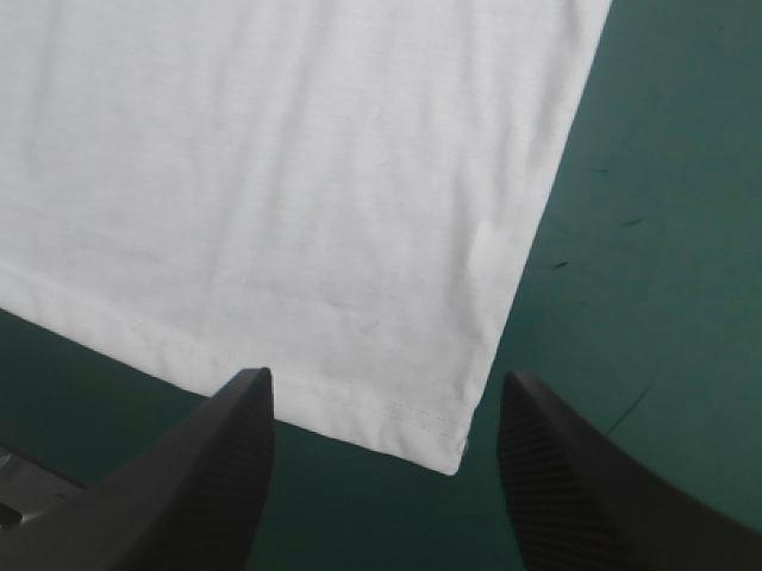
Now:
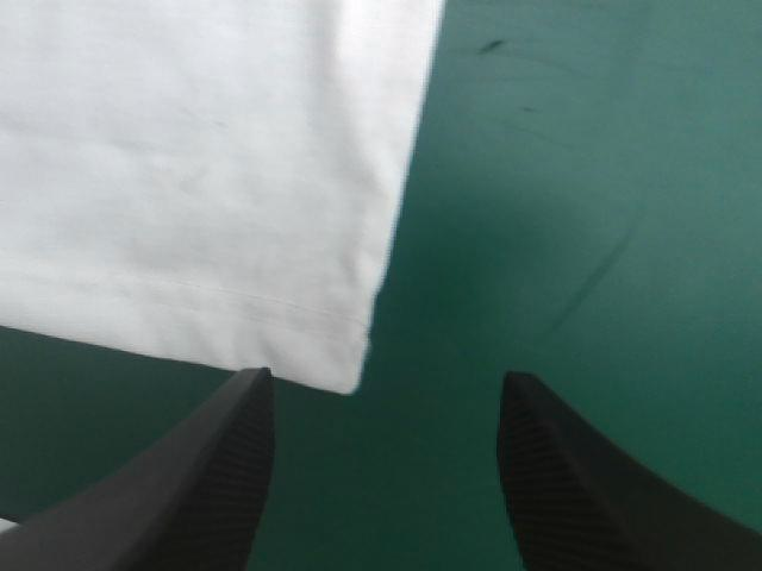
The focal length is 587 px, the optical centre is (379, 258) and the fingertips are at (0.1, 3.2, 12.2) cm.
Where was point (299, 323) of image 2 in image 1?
[423, 423]
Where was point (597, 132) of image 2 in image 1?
[626, 320]
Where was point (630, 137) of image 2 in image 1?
[648, 324]
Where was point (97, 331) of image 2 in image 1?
[296, 416]
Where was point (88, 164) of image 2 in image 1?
[311, 313]
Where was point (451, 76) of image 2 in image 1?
[534, 281]
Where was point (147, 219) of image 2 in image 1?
[338, 348]
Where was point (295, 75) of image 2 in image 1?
[441, 273]
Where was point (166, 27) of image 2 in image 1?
[372, 243]
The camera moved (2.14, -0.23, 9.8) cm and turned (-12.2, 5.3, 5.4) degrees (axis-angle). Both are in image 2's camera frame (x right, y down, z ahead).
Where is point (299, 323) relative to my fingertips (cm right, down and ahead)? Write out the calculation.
In image 1: (423, 423)
Lens distortion: small
Corrected for the turn = (423, 423) rotated by (12.2, -5.3, -5.4) degrees = (377, 292)
Parallax in x = 377 − 299 = 78 px
Pixels from centre = 377 − 379 = -2 px
Depth = (focal length × move right − pixels from centre × move ahead) ÷ parallax = (587 × 2.14 − (-2) × 9.8) ÷ 78 = (1256.18 − (-19.6)) ÷ 78 = 1275.78 ÷ 78 = 16.4 cm
Right of the camera = (x − centre x) × depth ÷ focal length = (299 − 379) × 16.4 ÷ 587 = -2.2 cm
Down from the camera = (y − centre y) × depth ÷ focal length = (323 − 258) × 16.4 ÷ 587 = 1.8 cm
Offset = (right, down, depth) − fingertips = (-2.2, 1.8, 16.4) − (0.1, 3.2, 12.2) = (-2.3, -1.4, 4.2) cm
If I closed now, would that point be between the fingertips? no
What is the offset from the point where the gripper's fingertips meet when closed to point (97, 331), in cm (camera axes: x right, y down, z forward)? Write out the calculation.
In image 1: (296, 416)
Lens distortion: small
Corrected for the turn = (296, 416) rotated by (12.2, -5.3, -5.4) degrees = (253, 298)
Parallax in x = 253 − 97 = 156 px
Pixels from centre = 253 − 379 = -126 px
Depth = (focal length × move right − pixels from centre × move ahead) ÷ parallax = (587 × 2.14 − (-126) × 9.8) ÷ 156 = (1256.18 − (-1234.8)) ÷ 156 = 2490.98 ÷ 156 = 16.0 cm
Right of the camera = (x − centre x) × depth ÷ focal length = (97 − 379) × 16.0 ÷ 587 = -7.7 cm
Down from the camera = (y − centre y) × depth ÷ focal length = (331 − 258) × 16.0 ÷ 587 = 2.0 cm
Offset = (right, down, depth) − fingertips = (-7.7, 2.0, 16.0) − (0.1, 3.2, 12.2) = (-7.8, -1.2, 3.8) cm
If I closed now, would that point be between the fingertips? no
